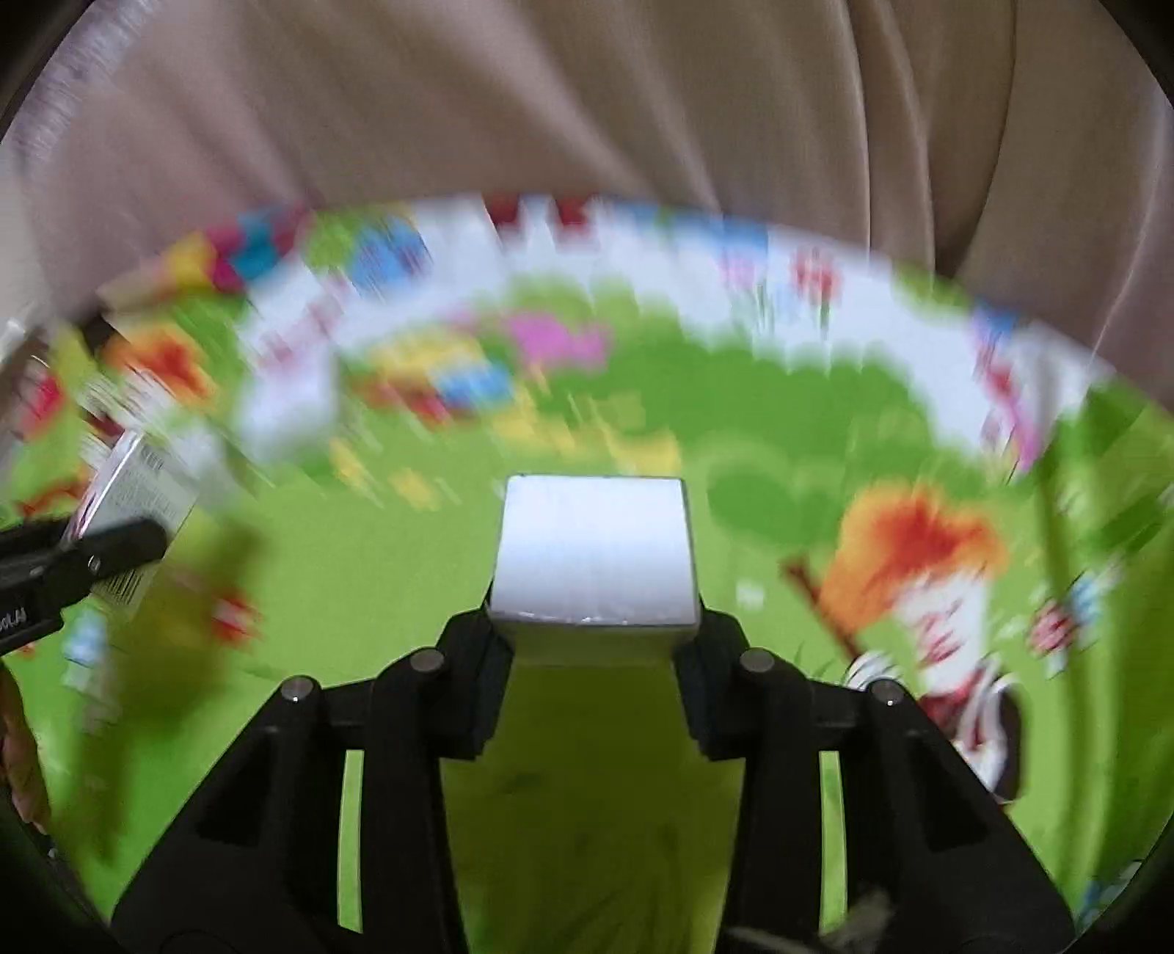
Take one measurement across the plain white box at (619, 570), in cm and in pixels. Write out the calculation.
Actual span ≈ 3.6 cm
Endpoints: (493, 570), (694, 570)
Span in the image = 694 - 493 = 201 px
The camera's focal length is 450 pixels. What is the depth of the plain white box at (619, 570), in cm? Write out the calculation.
Depth = focal length × actual span / span in the image = 450 × 3.6 / 201 = 8.1 cm
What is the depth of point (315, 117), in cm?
28.4
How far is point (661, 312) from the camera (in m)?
0.31
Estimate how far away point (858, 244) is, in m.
0.29
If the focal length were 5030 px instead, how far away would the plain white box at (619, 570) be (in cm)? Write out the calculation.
Depth = focal length × actual span / span in the image = 5030 × 3.6 / 201 = 90.1 cm
